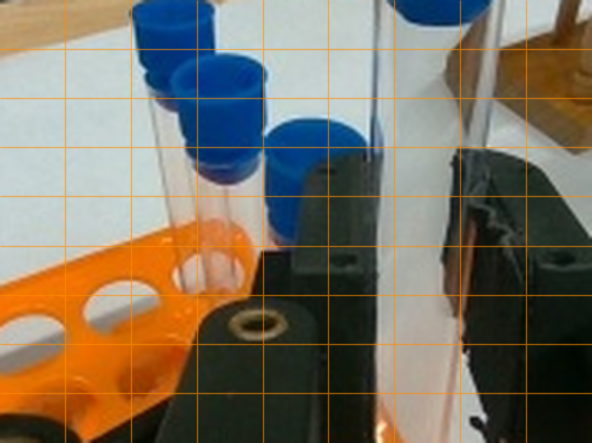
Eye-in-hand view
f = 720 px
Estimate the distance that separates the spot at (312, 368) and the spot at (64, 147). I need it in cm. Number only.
25.5
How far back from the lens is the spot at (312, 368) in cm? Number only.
6.6
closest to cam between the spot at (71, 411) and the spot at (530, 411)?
spot at (530, 411)
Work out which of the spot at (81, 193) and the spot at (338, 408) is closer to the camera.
spot at (338, 408)
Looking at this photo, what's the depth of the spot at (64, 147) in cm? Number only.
29.9
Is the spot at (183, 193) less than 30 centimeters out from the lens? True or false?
True.
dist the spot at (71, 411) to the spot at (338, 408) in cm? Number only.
9.6
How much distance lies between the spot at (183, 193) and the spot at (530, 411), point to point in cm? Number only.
10.3
